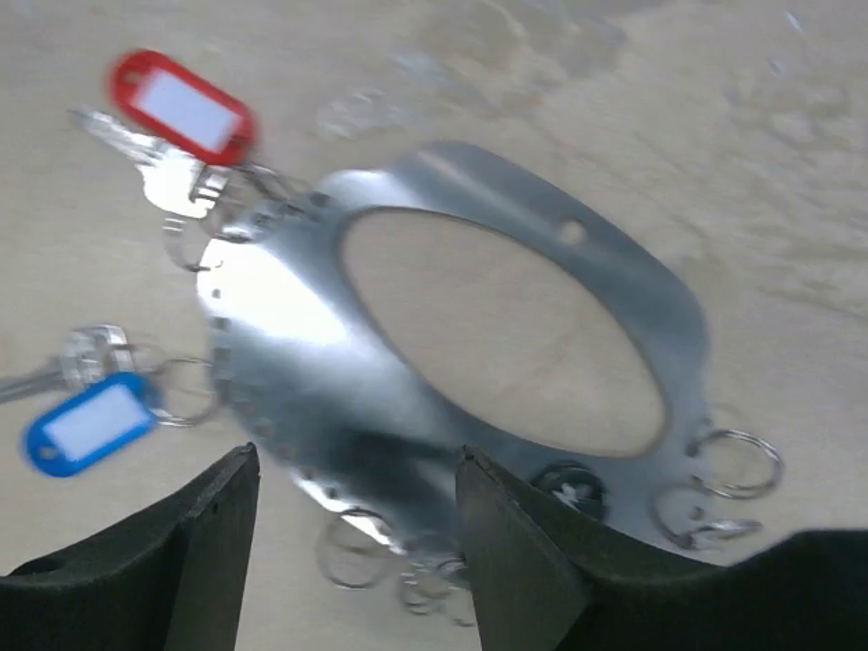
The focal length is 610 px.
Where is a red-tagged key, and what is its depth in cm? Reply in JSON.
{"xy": [164, 96], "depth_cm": 18.5}
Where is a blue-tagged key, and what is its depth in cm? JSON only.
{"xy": [102, 417], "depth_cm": 19.2}
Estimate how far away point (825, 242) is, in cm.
17.4
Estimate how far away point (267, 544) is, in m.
0.193
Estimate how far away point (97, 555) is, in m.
0.082
